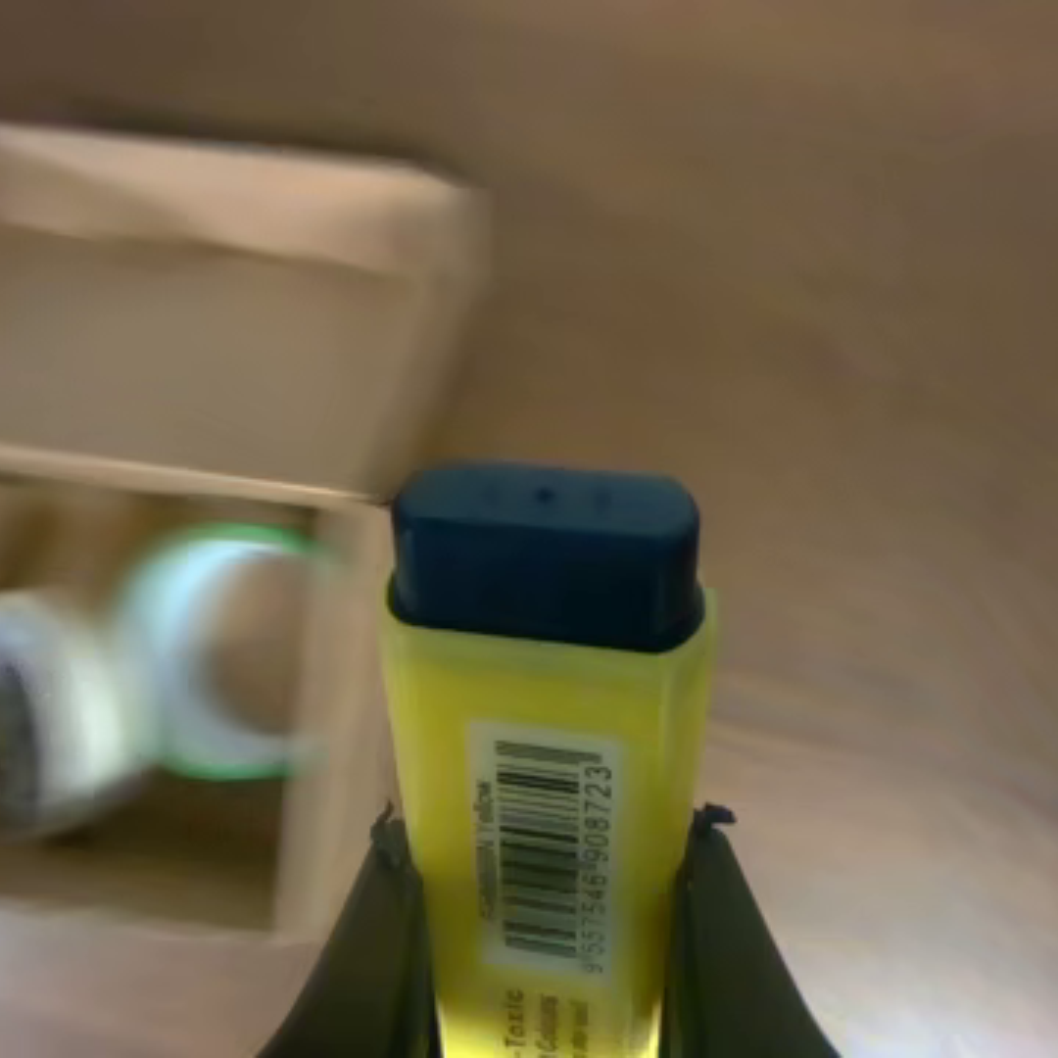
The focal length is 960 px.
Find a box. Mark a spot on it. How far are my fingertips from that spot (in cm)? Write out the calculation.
Where the fingertips would meet: at (553, 876), depth: about 9.5 cm
Box: at (116, 324), depth: about 33.4 cm
Forward = object depth - fingertip depth = 33.4 - 9.5 = 23.9 cm
Right of the fingertips: about -15.4 cm
Down from the fingertips: about -10.6 cm
Distance = sqrt(forward^2 + right^2 + down^2) = sqrt(23.9^2 + (-15.4)^2 + (-10.6)^2) = 30.3 cm
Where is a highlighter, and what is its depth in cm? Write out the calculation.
Location: (548, 630)
Edges: (398, 759), (697, 759)
Apparent span = 697 - 398 = 299 px
Actual span: about 2.3 cm
Distance = focal length * actual span / apparent span = 960 * 2.3 / 299 = 7.4 cm
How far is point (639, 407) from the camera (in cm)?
38.5
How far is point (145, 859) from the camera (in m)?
0.32
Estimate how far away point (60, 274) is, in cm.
35.5
